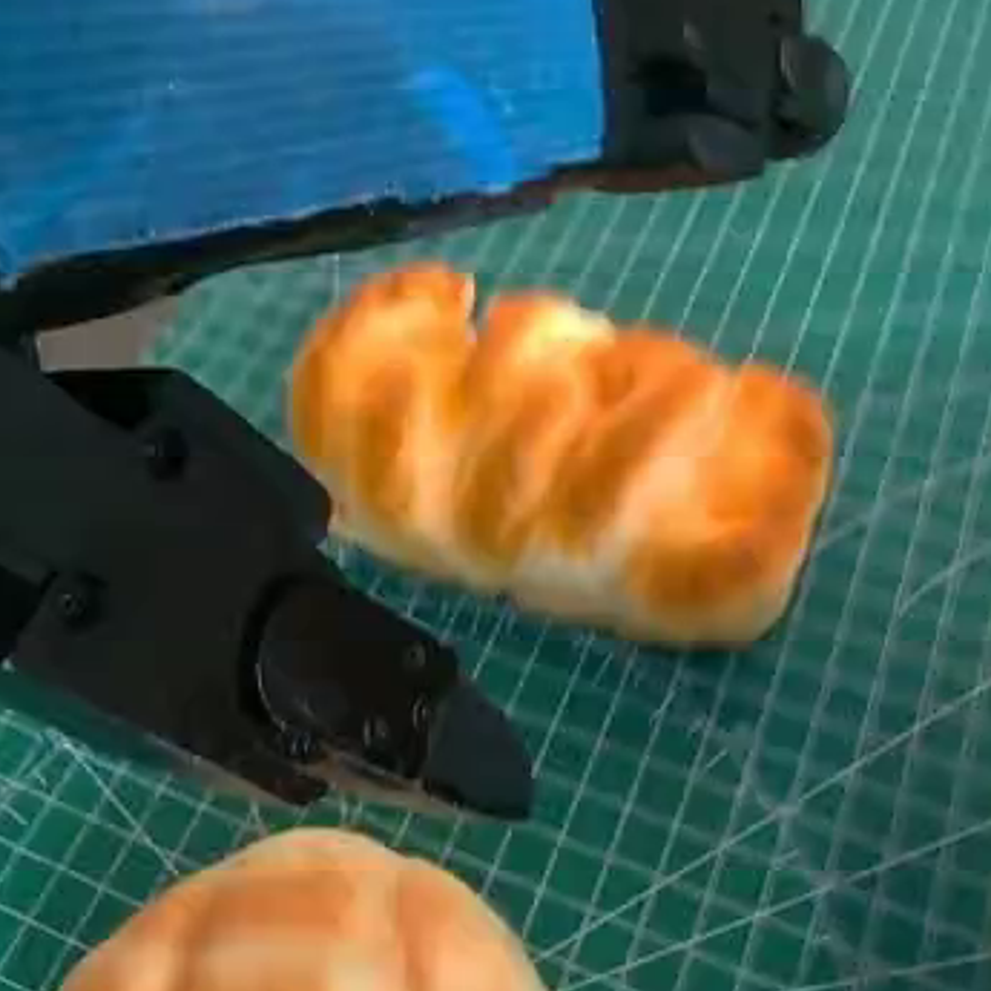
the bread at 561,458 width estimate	5.9 cm.
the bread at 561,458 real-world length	10.9 cm.
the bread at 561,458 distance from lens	21.3 cm.
